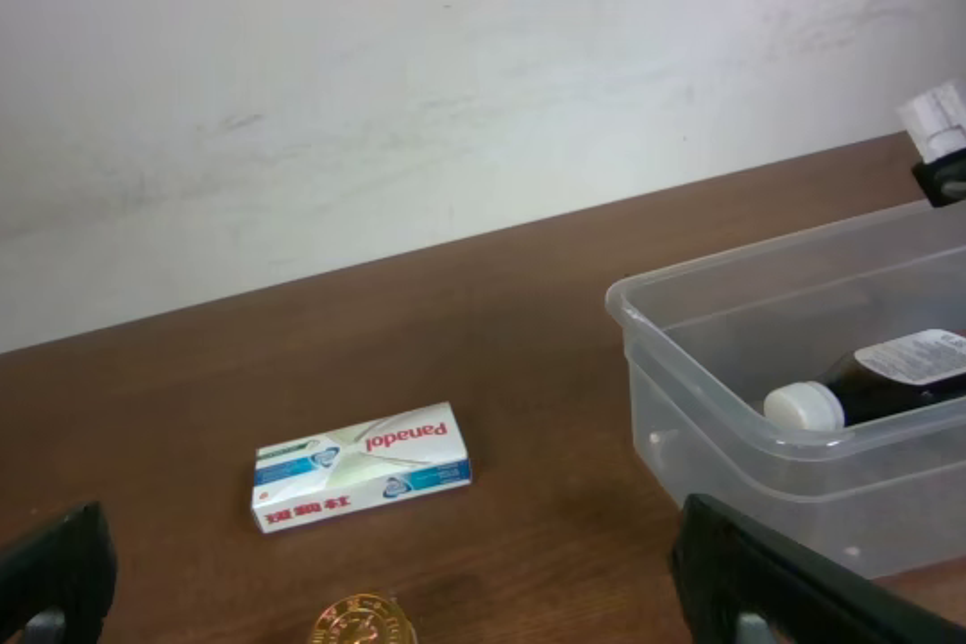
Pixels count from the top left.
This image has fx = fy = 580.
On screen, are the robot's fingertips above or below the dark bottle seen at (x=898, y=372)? below
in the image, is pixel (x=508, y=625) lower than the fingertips yes
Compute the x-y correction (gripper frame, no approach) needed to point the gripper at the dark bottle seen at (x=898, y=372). 249 millimetres to the right, 76 millimetres down
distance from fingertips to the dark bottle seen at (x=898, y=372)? 314 millimetres
